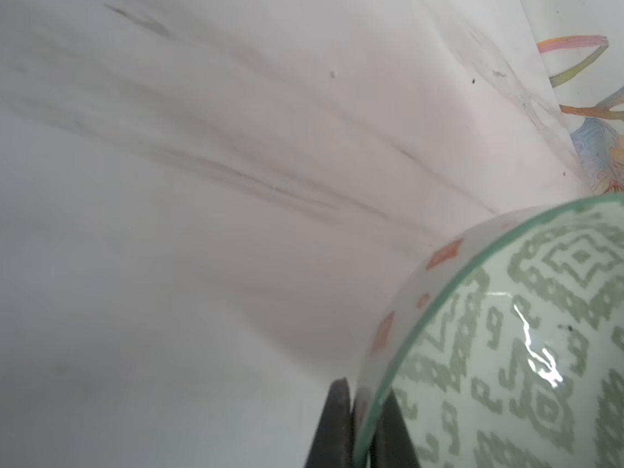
the patterned bowl @ column 581, row 374 z-depth: 0.126 meters.
depth reading for pixel column 20, row 200: 0.093 meters.
farther from viewpoint pixel column 166, row 405 vs pixel column 504, row 111: Pixel column 504, row 111.
camera-to-pixel column 194, row 31 distance: 0.113 meters.
depth to pixel column 326, row 9: 0.143 meters.
